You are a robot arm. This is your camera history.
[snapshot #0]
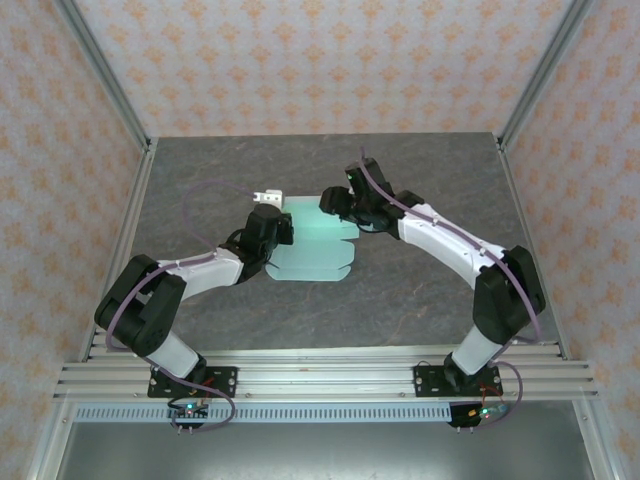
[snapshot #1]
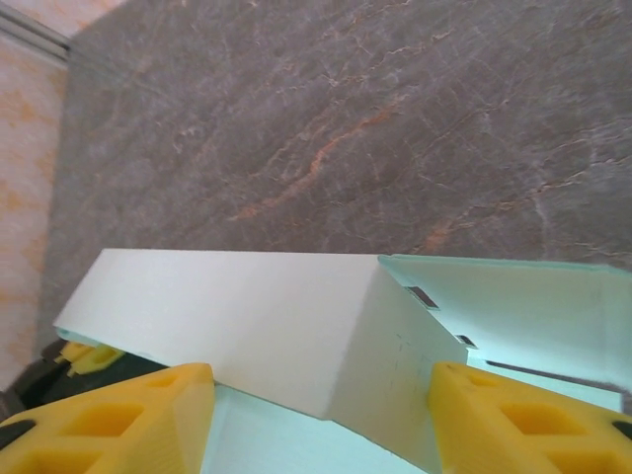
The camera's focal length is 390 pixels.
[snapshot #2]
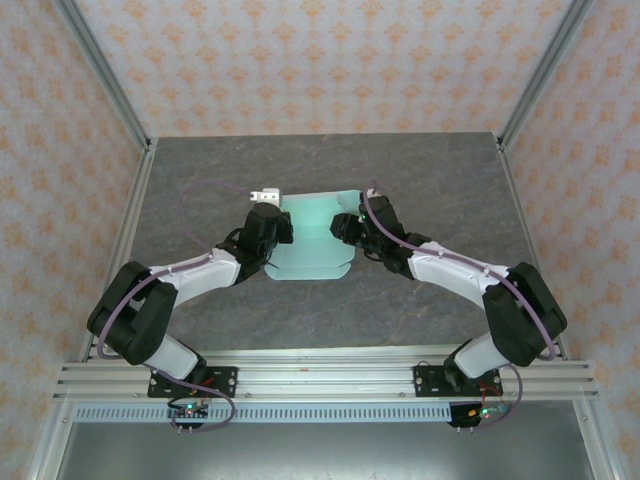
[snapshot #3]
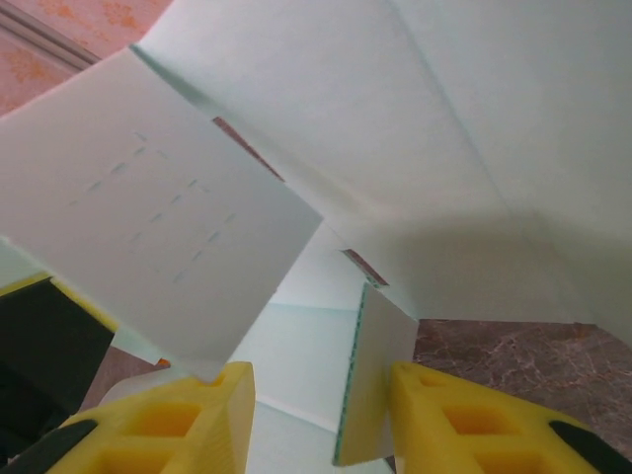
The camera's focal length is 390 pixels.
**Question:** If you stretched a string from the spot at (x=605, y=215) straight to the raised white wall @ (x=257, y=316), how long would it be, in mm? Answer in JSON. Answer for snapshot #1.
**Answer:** {"answer_mm": 200}

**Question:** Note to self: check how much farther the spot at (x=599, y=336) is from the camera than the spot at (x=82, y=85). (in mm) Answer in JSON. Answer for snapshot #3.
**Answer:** {"answer_mm": 103}

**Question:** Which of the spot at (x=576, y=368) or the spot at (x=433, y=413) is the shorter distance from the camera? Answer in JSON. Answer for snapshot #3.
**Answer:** {"answer": "spot at (x=433, y=413)"}

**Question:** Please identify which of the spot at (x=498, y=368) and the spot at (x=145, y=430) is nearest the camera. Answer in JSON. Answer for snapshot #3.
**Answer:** {"answer": "spot at (x=145, y=430)"}

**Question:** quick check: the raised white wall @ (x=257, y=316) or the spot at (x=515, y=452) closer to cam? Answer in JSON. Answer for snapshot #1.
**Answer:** {"answer": "spot at (x=515, y=452)"}

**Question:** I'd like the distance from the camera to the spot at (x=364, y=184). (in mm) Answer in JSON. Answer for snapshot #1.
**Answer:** {"answer_mm": 282}

